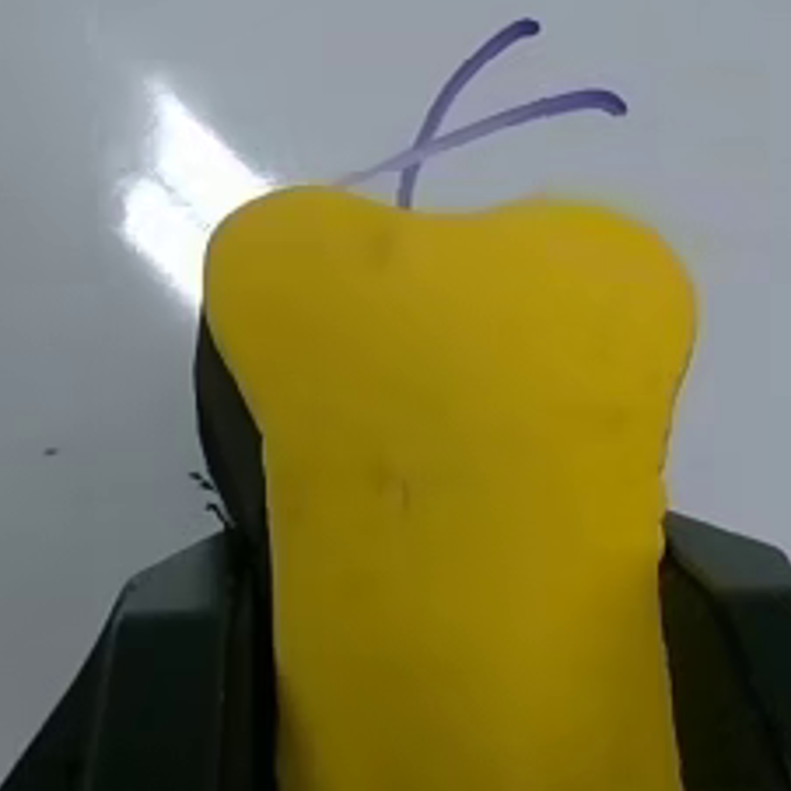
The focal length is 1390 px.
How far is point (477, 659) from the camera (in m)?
0.084
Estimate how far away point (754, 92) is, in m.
0.163
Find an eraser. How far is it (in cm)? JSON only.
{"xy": [470, 663], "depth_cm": 8.3}
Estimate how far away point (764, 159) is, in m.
0.160
